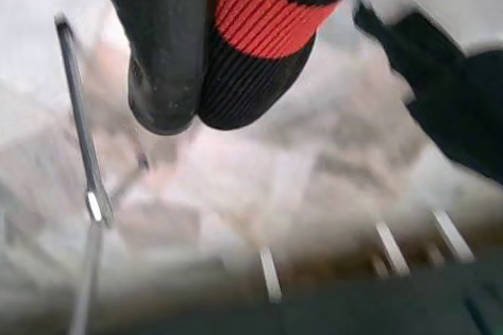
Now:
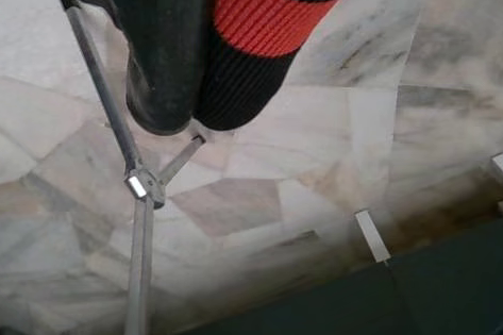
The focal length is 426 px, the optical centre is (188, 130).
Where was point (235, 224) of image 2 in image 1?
[156, 242]
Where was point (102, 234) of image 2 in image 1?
[31, 229]
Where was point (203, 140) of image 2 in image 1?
[148, 167]
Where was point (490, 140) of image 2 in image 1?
[376, 211]
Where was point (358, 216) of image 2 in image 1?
[262, 253]
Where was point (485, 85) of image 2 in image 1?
[380, 168]
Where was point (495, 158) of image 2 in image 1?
[377, 225]
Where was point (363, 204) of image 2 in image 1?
[267, 244]
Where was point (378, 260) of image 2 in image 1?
[270, 294]
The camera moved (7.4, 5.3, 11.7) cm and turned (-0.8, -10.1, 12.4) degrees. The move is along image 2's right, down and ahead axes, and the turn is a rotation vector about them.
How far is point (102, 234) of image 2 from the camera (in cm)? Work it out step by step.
In image 1: (31, 229)
Lens distortion: small
With the camera's turn undone = (31, 229) rotated by (0.8, 10.1, -12.4) degrees = (134, 241)
Parallax in x = 134 - 102 = 32 px
Pixels from centre = 134 - 188 = -54 px
Depth = (focal length · move right - pixels from centre · move ahead) / parallax = (426 · 7.4 - (-54) · 11.7) / 32 = (3152.4 - (-631.8)) / 32 = 3784.2 / 32 = 118.3 cm
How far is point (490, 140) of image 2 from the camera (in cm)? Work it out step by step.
In image 1: (376, 211)
Lens distortion: small
With the camera's turn undone = (376, 211) rotated by (0.8, 10.1, -12.4) degrees = (488, 158)
Parallax in y = 158 - 140 = 18 px
Pixels from centre = 158 - 130 = 28 px
Depth = (focal length · move down - pixels from centre · move ahead) / parallax = (426 · 5.3 - 28 · 11.7) / 18 = (2257.8 - 327.6) / 18 = 1930.2 / 18 = 107.2 cm
